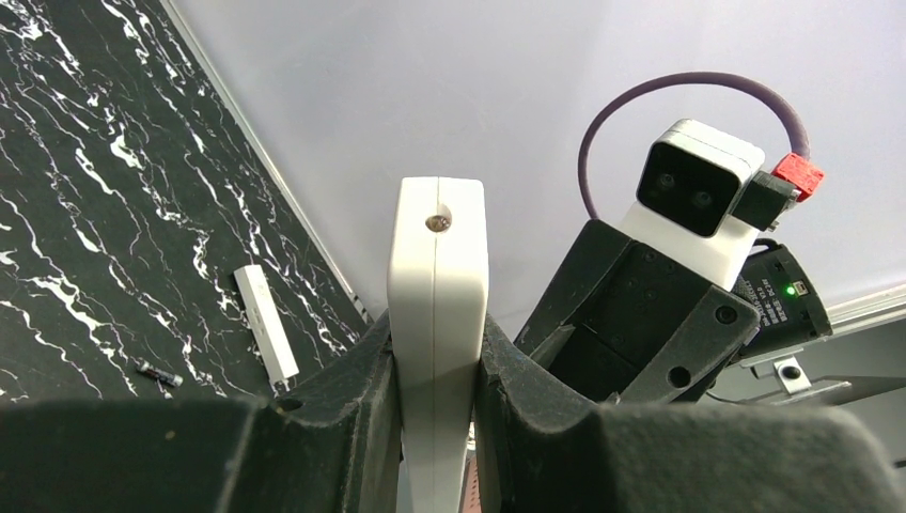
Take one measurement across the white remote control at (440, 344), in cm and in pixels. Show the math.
Real span ≈ 1.9 cm
Opposite edges: (392, 344), (481, 344)
Span in pixels = 481 - 392 = 89 px
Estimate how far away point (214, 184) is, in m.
0.63
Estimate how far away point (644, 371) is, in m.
0.19
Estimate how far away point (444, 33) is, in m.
0.69
